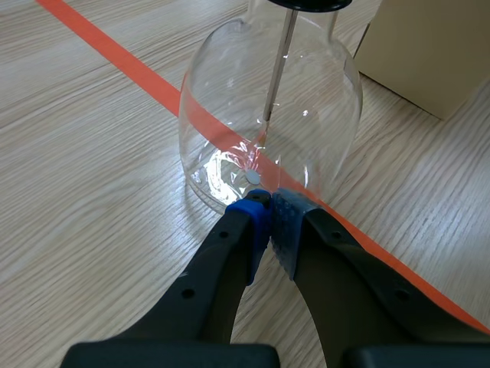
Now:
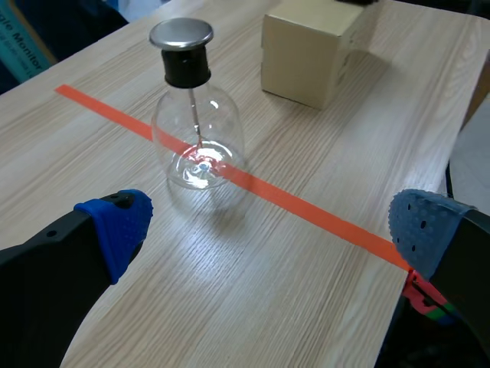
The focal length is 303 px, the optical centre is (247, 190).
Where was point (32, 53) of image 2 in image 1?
out of view
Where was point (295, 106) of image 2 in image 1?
[402, 104]
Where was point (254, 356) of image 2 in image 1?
out of view
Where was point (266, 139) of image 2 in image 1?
[357, 150]
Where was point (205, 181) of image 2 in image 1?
hidden
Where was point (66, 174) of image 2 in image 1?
[11, 136]
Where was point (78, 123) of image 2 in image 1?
[57, 54]
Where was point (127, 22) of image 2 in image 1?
out of view
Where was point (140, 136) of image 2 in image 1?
[152, 97]
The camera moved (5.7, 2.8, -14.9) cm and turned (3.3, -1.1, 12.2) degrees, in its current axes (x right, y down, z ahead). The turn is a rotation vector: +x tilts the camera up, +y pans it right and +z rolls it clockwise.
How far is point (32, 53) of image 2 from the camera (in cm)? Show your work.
Match in image 1: out of view, so can't triangulate
Depth by eye ≈ 52.5 cm
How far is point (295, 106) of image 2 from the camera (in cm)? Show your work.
Match in image 1: (402, 104)
Lens distortion: small
With the camera's turn undone = (402, 104) rotated by (-3.3, 1.1, -12.2) degrees = (387, 91)
Disparity in x = 387 - 295 = 92 px
Pixels from centre = 387 - 247 = 140 px
Depth = (focal length × move right - pixels from centre × move ahead) / disparity = (303 × 5.7 - 140 × (-14.9)) / 92 = (1727.1 - (-2086)) / 92 = 3813.1 / 92 = 41.4 cm
